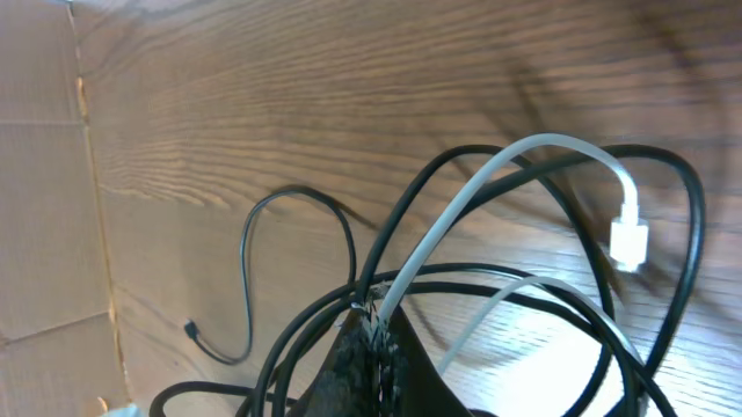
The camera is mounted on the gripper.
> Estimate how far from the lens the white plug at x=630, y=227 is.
Roughly 17 cm
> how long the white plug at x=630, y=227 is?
Roughly 3 cm
